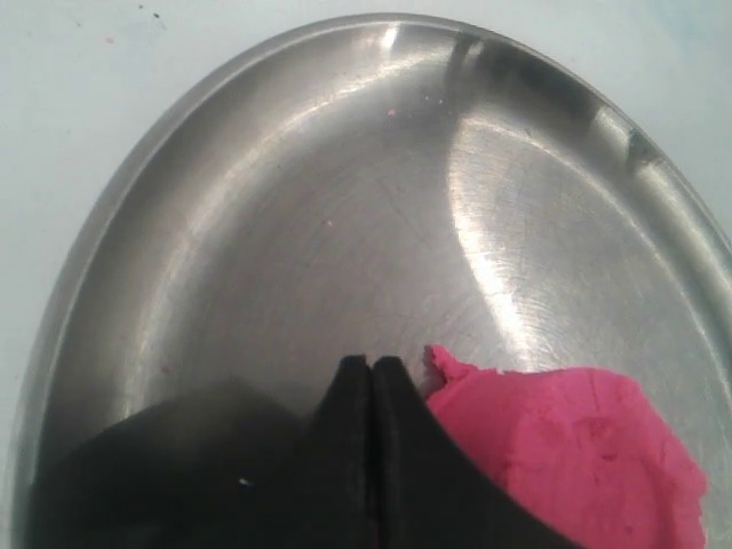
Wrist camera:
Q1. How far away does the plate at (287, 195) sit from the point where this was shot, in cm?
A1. The camera is separated from the plate at (287, 195) by 14.1cm.

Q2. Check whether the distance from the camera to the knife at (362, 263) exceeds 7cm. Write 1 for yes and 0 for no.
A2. This image doesn't seem to have a knife in it.

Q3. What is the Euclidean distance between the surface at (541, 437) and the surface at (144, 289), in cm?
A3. The straight-line distance between the surface at (541, 437) and the surface at (144, 289) is 8.7cm.

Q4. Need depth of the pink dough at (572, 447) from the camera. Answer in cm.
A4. The pink dough at (572, 447) has a depth from the camera of 12.3cm.

